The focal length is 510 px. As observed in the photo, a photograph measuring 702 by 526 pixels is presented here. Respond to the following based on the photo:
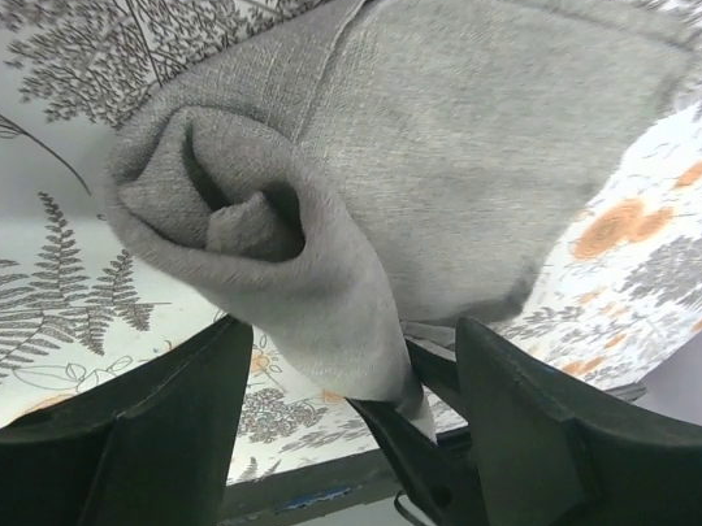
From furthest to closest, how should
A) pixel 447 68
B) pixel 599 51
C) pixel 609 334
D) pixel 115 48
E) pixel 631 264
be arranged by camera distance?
pixel 609 334 → pixel 631 264 → pixel 599 51 → pixel 447 68 → pixel 115 48

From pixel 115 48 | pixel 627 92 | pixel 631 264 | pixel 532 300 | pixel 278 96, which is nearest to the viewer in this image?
pixel 115 48

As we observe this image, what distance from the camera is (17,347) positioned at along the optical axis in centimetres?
17.3

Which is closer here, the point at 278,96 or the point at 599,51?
the point at 278,96

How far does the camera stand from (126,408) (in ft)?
0.262

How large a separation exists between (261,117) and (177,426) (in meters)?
0.087

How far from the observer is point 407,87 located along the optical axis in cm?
16.0

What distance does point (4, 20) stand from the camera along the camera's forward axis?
0.106 metres

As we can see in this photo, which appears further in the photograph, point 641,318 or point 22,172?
point 641,318

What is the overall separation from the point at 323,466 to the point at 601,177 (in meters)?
0.281

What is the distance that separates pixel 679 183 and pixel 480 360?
23.6 centimetres

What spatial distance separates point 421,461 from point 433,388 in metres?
0.038

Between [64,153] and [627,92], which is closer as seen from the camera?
[64,153]

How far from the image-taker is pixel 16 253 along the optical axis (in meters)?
0.147

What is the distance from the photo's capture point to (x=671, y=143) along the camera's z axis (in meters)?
0.249

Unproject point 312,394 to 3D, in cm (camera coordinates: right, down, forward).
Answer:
(-2.2, 7.4, 28.8)

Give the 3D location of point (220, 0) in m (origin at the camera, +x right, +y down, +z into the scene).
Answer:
(-0.031, -0.062, 0.120)

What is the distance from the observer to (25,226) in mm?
142

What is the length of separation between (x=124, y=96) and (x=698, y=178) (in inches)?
12.01

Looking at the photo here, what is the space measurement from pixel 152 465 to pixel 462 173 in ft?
0.512

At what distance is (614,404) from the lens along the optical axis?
0.274 ft

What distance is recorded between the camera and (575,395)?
8.7cm

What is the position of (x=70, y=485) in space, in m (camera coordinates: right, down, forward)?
(-0.032, 0.026, 0.058)
